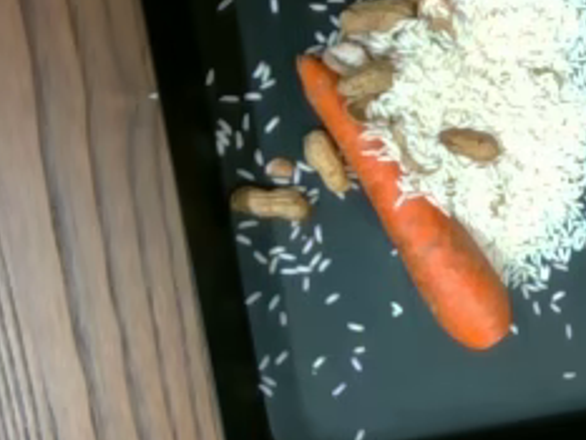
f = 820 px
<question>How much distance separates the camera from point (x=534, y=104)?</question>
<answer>0.307 m</answer>
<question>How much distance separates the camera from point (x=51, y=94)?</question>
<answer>0.328 m</answer>
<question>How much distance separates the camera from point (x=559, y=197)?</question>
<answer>0.315 m</answer>
